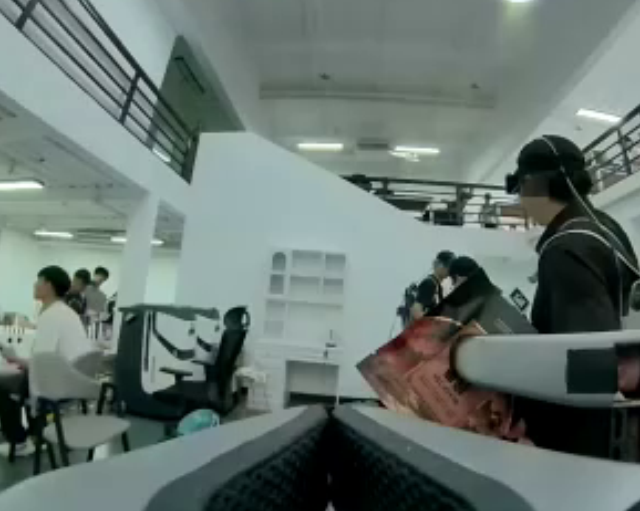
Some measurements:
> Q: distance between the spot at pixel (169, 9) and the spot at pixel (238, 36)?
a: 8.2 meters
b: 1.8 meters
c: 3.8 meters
b
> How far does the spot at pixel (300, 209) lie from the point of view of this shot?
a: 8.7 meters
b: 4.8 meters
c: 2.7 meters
b
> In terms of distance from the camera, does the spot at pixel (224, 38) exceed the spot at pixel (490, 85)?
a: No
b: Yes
a
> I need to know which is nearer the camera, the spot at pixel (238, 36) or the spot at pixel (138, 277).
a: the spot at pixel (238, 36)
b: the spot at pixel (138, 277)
b
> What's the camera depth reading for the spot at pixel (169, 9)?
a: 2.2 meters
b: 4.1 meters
b
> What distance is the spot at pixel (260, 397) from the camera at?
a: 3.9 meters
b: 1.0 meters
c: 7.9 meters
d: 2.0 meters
a
